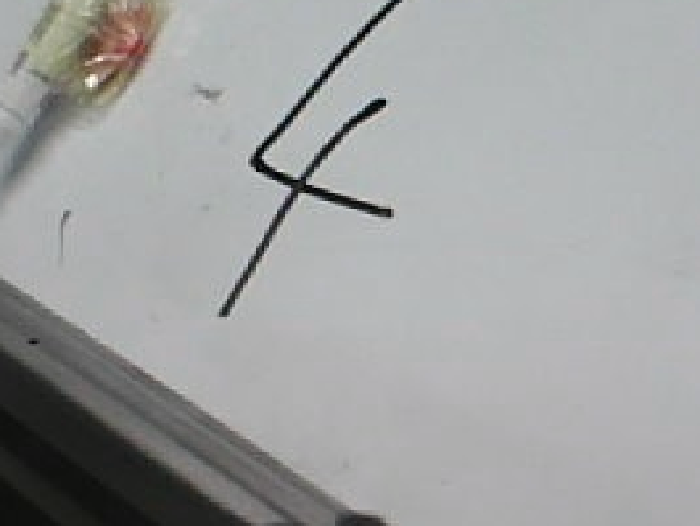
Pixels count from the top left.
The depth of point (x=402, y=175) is 13.5 inches.
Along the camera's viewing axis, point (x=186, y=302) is 14.1 inches out.
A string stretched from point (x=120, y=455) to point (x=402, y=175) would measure 4.2 inches.
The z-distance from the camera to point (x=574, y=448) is 11.7 inches.
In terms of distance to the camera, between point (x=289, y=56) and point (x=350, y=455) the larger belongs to point (x=289, y=56).
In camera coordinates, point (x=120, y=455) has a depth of 13.6 inches.
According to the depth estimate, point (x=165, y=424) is 13.4 inches from the camera.
